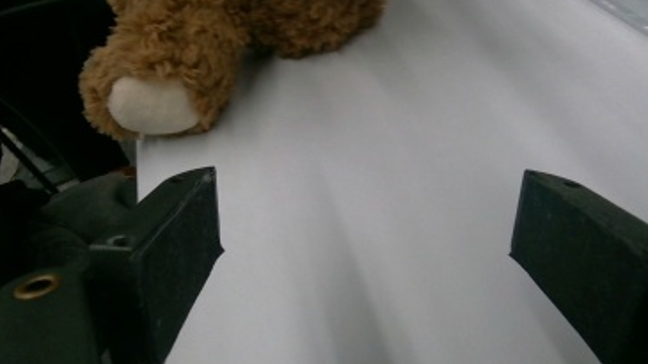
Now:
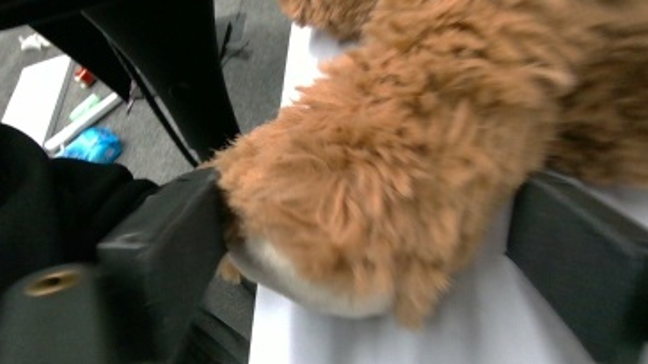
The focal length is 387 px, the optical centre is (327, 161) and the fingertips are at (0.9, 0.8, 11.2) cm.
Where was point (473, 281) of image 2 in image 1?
[234, 108]
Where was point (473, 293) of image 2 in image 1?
[236, 116]
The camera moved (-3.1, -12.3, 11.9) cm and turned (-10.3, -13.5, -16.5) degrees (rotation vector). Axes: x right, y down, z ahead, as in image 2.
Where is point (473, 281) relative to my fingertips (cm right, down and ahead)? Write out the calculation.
In image 1: (234, 108)
Lens distortion: small
With the camera's turn undone = (234, 108) rotated by (10.3, 13.5, 16.5) degrees = (353, 25)
Disparity in y = 25 - 281 = -256 px
Pixels from centre = 25 - 161 = -136 px
Depth = (focal length × move down - pixels from centre × move ahead) / disparity = (387 × (-12.3) - (-136) × 11.9) / (-256) = (-4760.1 - (-1618.4)) / (-256) = -3141.7 / (-256) = 12.3 cm
Right of the camera = (x - centre x) × depth / focal length = (473 - 327) × 12.3 / 387 = 4.6 cm
Down from the camera = (y - centre y) × depth / focal length = (281 - 161) × 12.3 / 387 = 3.8 cm
From the fingertips = (right, down, depth) - fingertips = (4.6, 3.8, 12.3) - (0.9, 0.8, 11.2) = (3.7, 3.0, 1.1) cm
Between the fingers? no
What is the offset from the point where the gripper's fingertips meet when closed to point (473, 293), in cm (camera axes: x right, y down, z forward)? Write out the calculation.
In image 1: (236, 116)
Lens distortion: small
With the camera's turn undone = (236, 116) rotated by (10.3, 13.5, 16.5) degrees = (353, 34)
Disparity in y = 34 - 293 = -259 px
Pixels from centre = 34 - 161 = -127 px
Depth = (focal length × move down - pixels from centre × move ahead) / disparity = (387 × (-12.3) - (-127) × 11.9) / (-259) = (-4760.1 - (-1511.3)) / (-259) = -3248.8 / (-259) = 12.5 cm
Right of the camera = (x - centre x) × depth / focal length = (473 - 327) × 12.5 / 387 = 4.7 cm
Down from the camera = (y - centre y) × depth / focal length = (293 - 161) × 12.5 / 387 = 4.3 cm
From the fingertips = (right, down, depth) - fingertips = (4.7, 4.3, 12.5) - (0.9, 0.8, 11.2) = (3.8, 3.5, 1.3) cm
Between the fingers? no
